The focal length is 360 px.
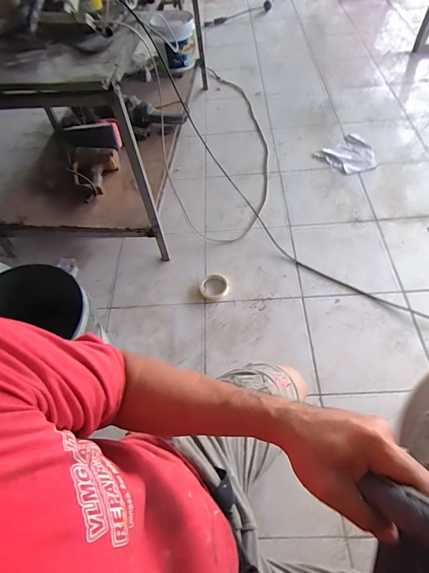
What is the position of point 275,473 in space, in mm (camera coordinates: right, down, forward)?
(145, 442, 843)

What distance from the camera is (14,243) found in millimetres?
1315

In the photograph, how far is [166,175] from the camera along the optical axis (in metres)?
1.314

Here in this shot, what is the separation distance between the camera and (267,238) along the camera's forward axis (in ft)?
4.269

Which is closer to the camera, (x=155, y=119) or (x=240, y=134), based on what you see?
(x=155, y=119)

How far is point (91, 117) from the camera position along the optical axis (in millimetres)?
1560

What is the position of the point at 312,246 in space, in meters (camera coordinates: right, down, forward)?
(0.347, -0.141, 1.262)

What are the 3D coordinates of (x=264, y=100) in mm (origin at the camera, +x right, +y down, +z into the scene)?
(283, -1045, 2006)

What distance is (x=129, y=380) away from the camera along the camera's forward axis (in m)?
0.407

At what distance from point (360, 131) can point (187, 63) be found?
984 mm

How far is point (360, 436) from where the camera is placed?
0.954 feet

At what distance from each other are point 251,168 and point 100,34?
2.588 feet

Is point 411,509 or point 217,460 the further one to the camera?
point 217,460

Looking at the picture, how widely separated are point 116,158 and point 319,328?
0.975 metres

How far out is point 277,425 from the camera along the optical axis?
0.342 metres

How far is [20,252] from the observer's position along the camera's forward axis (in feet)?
4.463

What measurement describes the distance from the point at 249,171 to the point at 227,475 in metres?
1.276

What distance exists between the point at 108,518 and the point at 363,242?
120.3cm

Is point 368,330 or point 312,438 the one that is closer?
point 312,438

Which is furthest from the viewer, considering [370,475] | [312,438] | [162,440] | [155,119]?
[155,119]

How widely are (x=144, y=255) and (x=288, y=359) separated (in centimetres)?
64.9

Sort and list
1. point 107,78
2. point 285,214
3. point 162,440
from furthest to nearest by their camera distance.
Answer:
point 285,214 → point 107,78 → point 162,440

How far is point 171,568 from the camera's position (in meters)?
0.329
